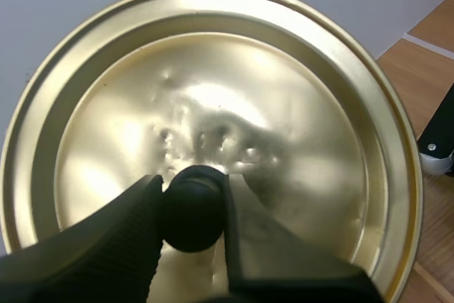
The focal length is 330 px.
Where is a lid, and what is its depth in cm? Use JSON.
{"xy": [231, 77], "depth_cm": 14.4}
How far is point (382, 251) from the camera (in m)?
0.13
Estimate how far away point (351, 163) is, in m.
0.14
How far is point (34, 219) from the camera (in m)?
0.14
